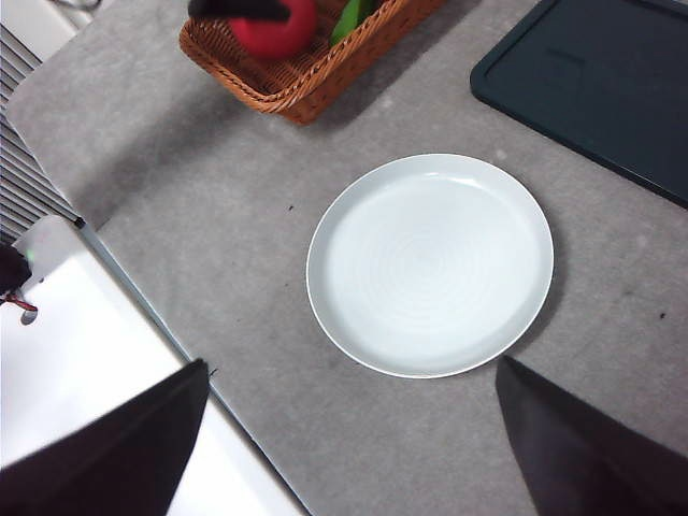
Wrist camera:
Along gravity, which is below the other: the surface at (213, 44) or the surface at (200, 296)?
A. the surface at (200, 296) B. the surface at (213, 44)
A
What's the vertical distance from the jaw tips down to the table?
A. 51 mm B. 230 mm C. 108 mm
B
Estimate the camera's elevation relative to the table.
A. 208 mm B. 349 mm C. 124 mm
B
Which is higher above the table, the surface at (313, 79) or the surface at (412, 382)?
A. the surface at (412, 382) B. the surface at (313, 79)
B
